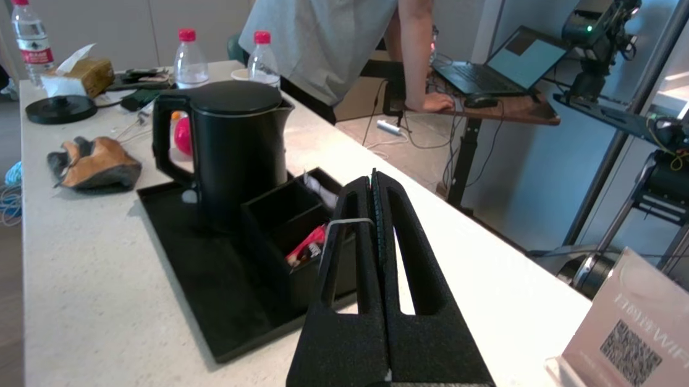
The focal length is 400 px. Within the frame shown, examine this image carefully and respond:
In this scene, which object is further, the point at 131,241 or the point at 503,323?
the point at 131,241

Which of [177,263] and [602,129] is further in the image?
[602,129]

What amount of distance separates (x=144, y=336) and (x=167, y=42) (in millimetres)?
1938

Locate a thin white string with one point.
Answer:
[346, 221]

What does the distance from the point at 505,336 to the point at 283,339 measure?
25.1 centimetres

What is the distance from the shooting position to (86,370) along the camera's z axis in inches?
15.21

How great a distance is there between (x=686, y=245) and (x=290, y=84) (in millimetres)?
1259

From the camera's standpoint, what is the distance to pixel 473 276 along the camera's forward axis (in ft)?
1.74

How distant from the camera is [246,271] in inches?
20.08

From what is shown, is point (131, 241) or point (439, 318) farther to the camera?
point (131, 241)

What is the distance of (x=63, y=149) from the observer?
764 mm

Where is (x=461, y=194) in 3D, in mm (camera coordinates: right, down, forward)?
(467, 3, 1583)

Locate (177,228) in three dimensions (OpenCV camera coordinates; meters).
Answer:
(-0.246, 0.052, 0.581)

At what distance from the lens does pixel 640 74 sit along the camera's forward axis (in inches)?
50.07

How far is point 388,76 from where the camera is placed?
1.34m

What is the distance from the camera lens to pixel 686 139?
0.97 metres

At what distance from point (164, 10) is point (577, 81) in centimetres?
181.7

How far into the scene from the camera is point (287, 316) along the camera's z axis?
17.73 inches
